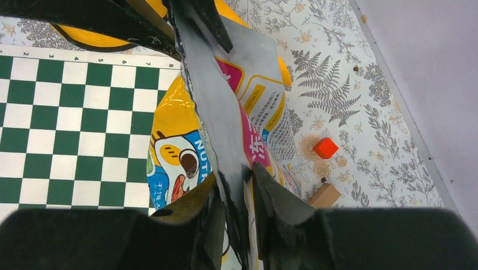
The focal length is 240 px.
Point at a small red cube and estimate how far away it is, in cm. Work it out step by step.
Pixel: (326, 148)
Endpoints: (318, 155), (332, 141)
Apparent span = √((332 - 318)² + (155 - 141)²) = 20 px
Physical span ≈ 3.1 cm
Depth = focal length × physical span / apparent span = 240 × 3.1 / 20 = 37.2 cm
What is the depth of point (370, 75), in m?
0.435
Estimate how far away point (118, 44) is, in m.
0.389
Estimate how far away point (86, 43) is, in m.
0.386
